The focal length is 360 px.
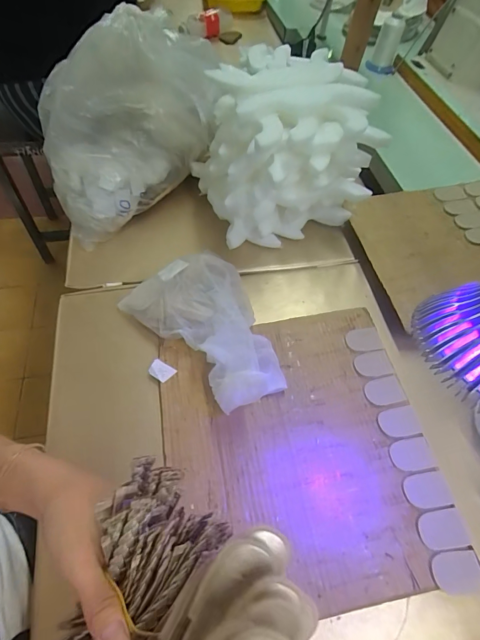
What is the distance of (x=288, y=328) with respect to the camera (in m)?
0.468

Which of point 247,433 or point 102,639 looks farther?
point 247,433

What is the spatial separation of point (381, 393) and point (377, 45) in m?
0.827

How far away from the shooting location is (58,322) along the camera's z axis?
1.535 feet

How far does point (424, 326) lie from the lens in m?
0.205

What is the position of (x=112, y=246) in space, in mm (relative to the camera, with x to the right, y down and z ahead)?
(-196, -113, 549)

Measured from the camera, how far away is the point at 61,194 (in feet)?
1.731

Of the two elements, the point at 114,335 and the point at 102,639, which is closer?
the point at 102,639

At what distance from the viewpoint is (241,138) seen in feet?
1.546

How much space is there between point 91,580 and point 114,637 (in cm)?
3.0

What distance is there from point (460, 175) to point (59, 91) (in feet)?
2.447

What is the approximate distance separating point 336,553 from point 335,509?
37 millimetres

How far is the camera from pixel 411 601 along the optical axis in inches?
12.69

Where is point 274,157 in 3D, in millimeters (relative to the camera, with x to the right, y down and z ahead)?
(45, -211, 463)

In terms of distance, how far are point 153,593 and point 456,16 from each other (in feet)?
3.747

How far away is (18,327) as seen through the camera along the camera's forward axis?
121.2cm

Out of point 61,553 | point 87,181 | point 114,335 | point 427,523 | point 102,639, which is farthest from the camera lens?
point 87,181

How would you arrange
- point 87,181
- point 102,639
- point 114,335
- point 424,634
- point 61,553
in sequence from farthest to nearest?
point 87,181 > point 114,335 > point 424,634 > point 61,553 > point 102,639

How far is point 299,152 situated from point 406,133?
0.485 metres

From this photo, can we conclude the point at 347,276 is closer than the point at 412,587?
No

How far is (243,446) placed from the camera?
38.3 cm

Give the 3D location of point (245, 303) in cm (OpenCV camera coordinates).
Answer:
(0.7, -2.3, 48.1)

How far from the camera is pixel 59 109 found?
1.579 ft
